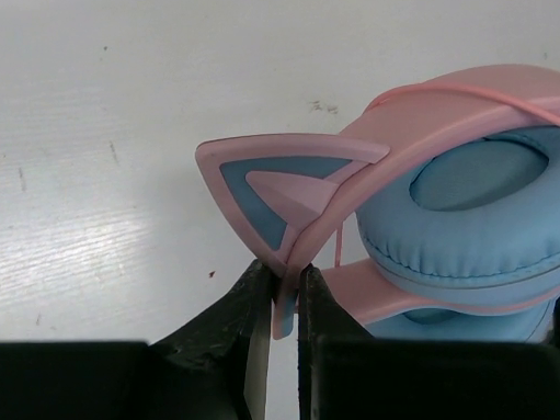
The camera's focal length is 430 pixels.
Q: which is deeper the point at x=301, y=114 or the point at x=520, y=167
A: point at x=301, y=114
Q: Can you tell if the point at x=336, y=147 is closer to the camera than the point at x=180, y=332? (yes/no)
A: no
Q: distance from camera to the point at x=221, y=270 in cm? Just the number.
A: 34.9
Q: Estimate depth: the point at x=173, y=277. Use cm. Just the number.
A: 33.9
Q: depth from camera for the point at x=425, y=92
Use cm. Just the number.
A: 13.3
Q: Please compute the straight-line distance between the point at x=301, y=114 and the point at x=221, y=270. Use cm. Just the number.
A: 14.7
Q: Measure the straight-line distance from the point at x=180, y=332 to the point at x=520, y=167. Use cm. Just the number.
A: 11.5
